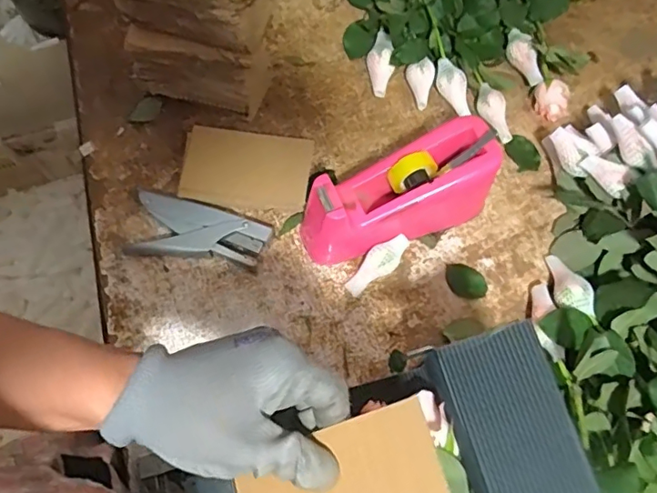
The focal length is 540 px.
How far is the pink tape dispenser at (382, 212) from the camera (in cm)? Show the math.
Edge pixels: (301, 237), (503, 152)
True span ≈ 22.6 cm
Span in pixels = √((503 − 301)² + (237 − 152)²) = 219 px
Distance from the camera = focal length × true span ÷ span in pixels = 540 × 22.6 ÷ 219 = 55.7 cm
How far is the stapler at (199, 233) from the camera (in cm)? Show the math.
Edge pixels: (140, 202), (273, 231)
True span ≈ 14.6 cm
Span in pixels = √((273 − 140)² + (231 − 202)²) = 136 px
Distance from the camera = focal length × true span ÷ span in pixels = 540 × 14.6 ÷ 136 = 58.0 cm
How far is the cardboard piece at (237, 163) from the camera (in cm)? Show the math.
Edge pixels: (182, 163), (308, 179)
True span ≈ 14.1 cm
Span in pixels = √((308 − 182)² + (179 − 163)²) = 127 px
Distance from the camera = focal length × true span ÷ span in pixels = 540 × 14.1 ÷ 127 = 60.0 cm
